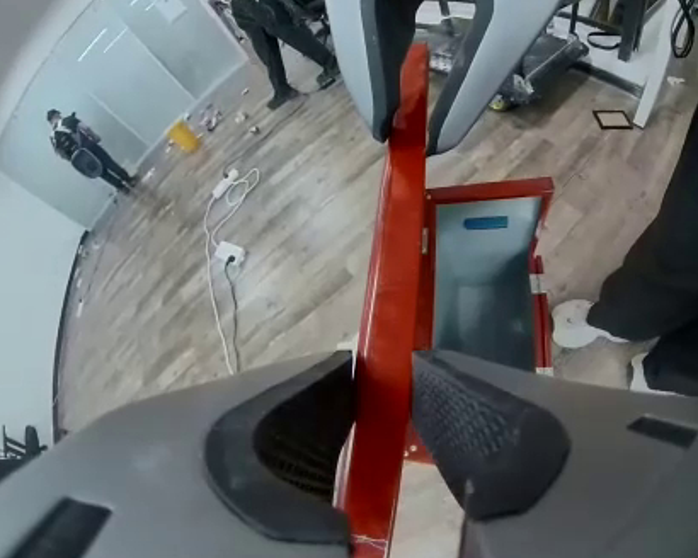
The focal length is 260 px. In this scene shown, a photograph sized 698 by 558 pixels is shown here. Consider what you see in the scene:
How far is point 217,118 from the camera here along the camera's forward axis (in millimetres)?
2416

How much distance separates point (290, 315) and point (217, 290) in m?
0.538

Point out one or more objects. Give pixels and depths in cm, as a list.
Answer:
- red lid (397, 218): 12.2 cm

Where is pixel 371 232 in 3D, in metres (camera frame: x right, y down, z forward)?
(0.089, -0.182, 0.993)

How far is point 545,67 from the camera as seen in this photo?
626mm

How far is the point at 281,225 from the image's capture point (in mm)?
1247

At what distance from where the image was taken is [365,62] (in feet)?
0.294

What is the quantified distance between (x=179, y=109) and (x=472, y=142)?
453.1 cm

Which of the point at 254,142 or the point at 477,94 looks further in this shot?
the point at 254,142

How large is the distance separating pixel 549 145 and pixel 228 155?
2145 mm

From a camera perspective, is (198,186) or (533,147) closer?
(533,147)

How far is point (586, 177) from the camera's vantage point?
0.648m

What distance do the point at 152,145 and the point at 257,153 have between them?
11.323 ft

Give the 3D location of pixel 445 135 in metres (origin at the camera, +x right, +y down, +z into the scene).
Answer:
(0.043, -0.065, 0.099)

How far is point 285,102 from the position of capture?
1774 mm

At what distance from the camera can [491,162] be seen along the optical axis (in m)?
0.846

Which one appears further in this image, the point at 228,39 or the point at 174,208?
the point at 228,39

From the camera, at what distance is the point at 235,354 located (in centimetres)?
111.8
